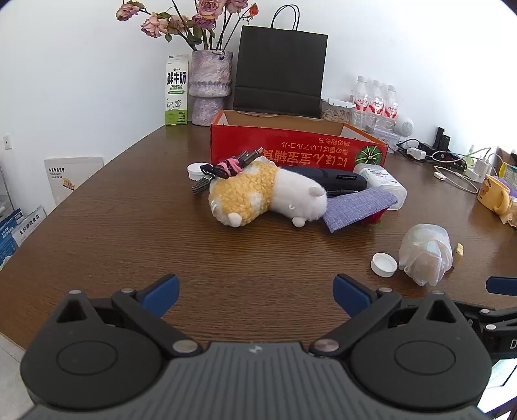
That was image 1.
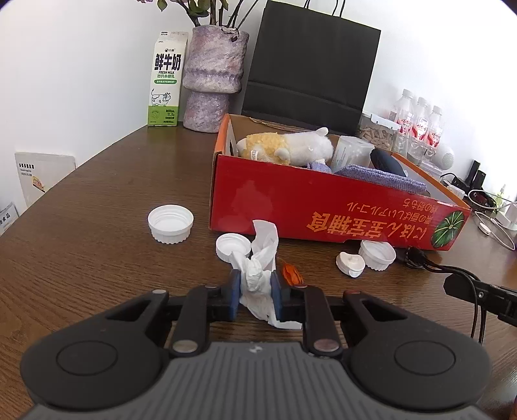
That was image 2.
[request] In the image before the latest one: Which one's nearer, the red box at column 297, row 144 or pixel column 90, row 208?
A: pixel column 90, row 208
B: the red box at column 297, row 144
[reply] A
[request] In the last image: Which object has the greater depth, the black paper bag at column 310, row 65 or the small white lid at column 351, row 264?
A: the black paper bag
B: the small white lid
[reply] A
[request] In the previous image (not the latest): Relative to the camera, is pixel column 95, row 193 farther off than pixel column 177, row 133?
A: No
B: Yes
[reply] A
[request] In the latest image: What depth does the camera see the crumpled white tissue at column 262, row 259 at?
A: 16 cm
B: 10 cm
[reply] A
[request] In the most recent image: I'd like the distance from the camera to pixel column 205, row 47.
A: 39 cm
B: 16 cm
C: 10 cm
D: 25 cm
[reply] A
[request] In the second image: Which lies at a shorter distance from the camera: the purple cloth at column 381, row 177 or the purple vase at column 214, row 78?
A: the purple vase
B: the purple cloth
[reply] B
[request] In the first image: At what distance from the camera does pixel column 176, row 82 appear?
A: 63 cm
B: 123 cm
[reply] A
